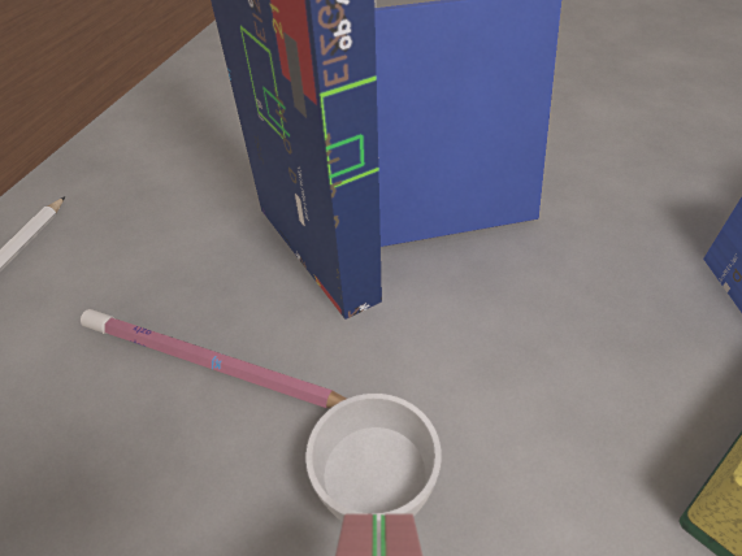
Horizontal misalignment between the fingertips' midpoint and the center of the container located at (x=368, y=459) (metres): 0.042 m
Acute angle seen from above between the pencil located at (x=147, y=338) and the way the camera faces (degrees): 66 deg
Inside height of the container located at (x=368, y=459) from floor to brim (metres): 0.017 m
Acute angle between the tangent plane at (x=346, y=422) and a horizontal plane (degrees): 82 deg
